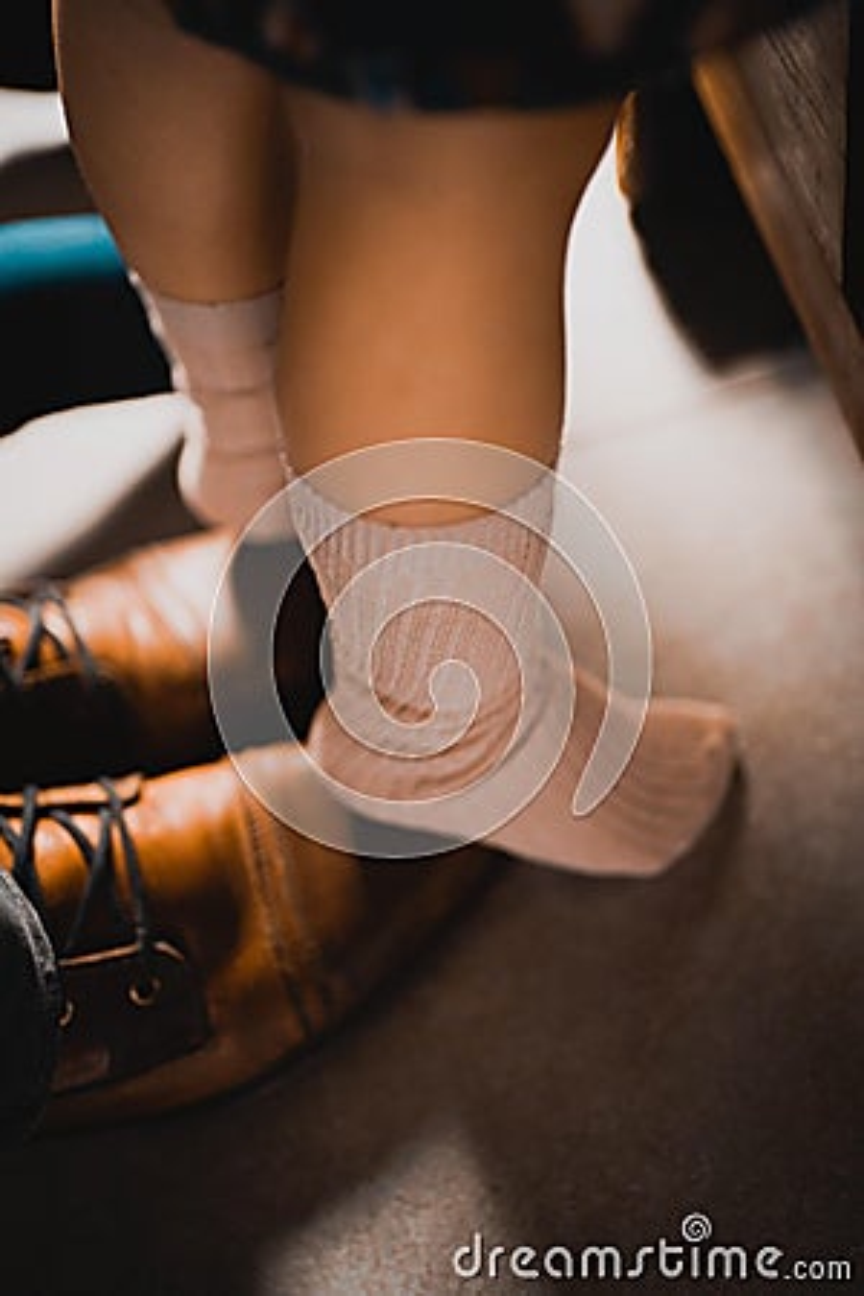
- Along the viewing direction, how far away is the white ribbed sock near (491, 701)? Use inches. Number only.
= 27.8
